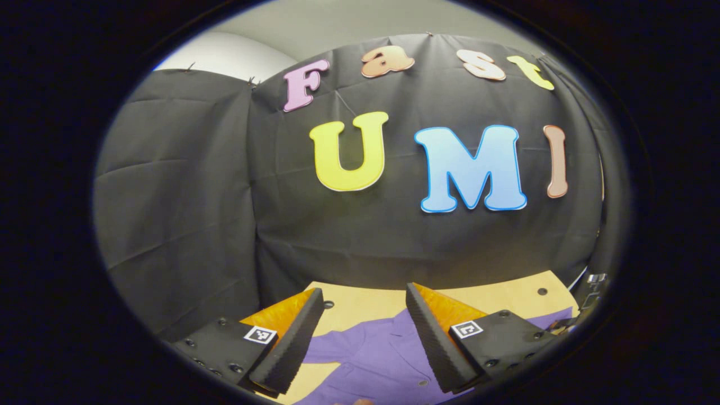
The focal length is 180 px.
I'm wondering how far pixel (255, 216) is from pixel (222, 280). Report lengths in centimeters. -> That's roughly 51.9cm.
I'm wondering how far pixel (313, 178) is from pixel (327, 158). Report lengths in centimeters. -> That's roughly 12.3cm.
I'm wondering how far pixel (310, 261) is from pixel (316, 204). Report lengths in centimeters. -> That's roughly 34.3cm.
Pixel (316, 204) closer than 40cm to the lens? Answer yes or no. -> no
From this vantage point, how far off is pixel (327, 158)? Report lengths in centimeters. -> About 76.7cm from the camera.
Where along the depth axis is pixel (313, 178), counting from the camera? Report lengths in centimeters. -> The depth is 80.2cm.
